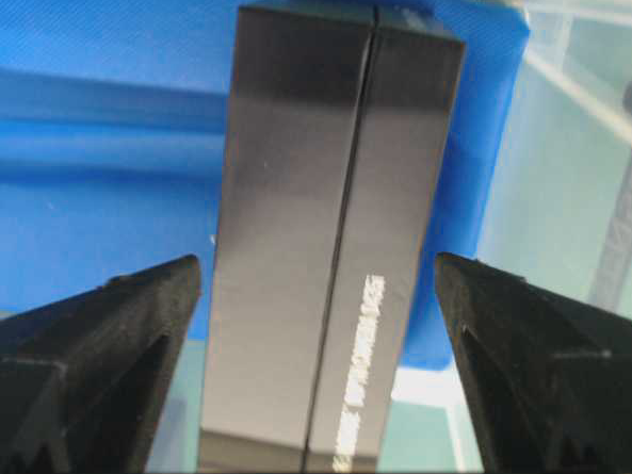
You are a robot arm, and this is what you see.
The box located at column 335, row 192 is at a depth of 0.168 m.
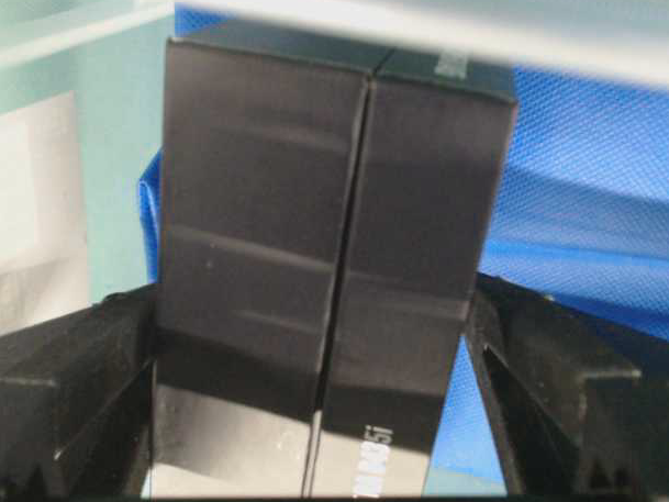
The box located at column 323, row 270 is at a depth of 0.117 m.
